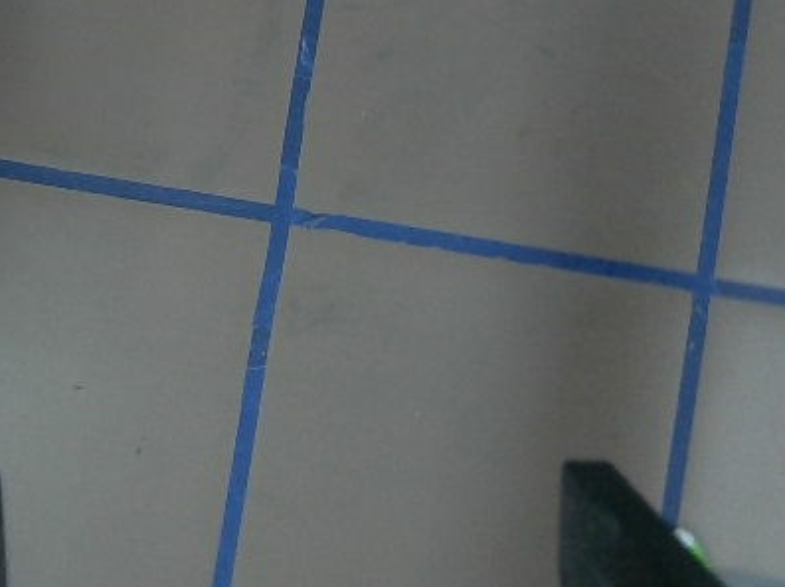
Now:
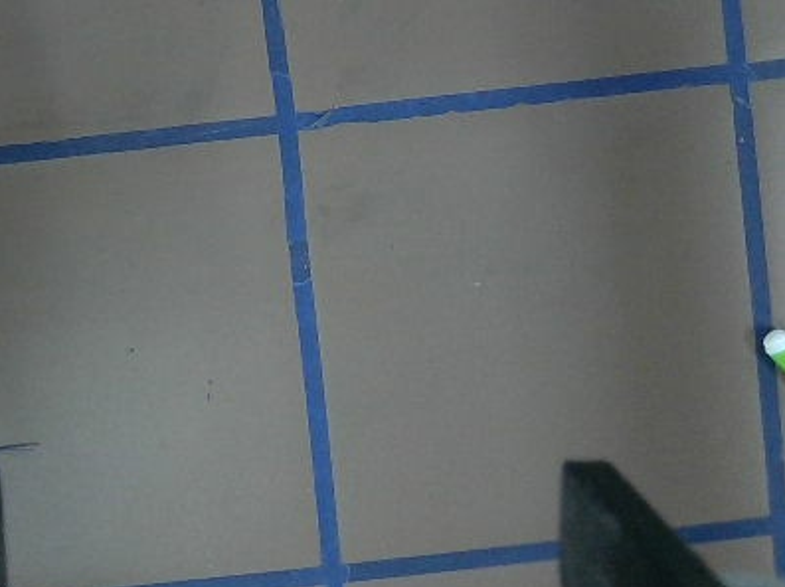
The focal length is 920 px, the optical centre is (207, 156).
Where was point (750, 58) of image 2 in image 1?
[717, 274]
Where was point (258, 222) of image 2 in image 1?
[230, 299]
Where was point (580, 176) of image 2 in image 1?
[536, 340]
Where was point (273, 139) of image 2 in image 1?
[266, 226]
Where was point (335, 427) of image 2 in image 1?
[248, 513]
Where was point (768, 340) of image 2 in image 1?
hidden
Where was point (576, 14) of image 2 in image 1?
[572, 190]
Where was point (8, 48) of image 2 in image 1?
[45, 72]
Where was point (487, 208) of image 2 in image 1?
[445, 345]
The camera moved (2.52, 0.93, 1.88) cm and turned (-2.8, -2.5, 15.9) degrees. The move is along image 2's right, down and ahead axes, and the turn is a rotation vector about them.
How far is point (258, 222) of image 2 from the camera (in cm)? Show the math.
Same point in image 1: (230, 299)
Lens distortion: small
Corrected for the turn = (230, 299) rotated by (2.8, 2.5, -15.9) degrees = (302, 237)
Shift in x = 302 − 258 = 44 px
Pixels from centre = 302 − 207 = 95 px
Depth = (focal length × move right − pixels from centre × move ahead) / shift = (920 × 2.52 − 95 × 1.88) / 44 = (2318.4 − 178.6) / 44 = 2139.8 / 44 = 48.6 cm
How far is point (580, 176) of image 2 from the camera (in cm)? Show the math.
Same point in image 1: (536, 340)
Lens distortion: small
Corrected for the turn = (536, 340) rotated by (2.8, 2.5, -15.9) degrees = (612, 194)
Shift in x = 612 − 580 = 32 px
Pixels from centre = 612 − 207 = 405 px
Depth = (focal length × move right − pixels from centre × move ahead) / shift = (920 × 2.52 − 405 × 1.88) / 32 = (2318.4 − 761.4) / 32 = 1557 / 32 = 48.7 cm
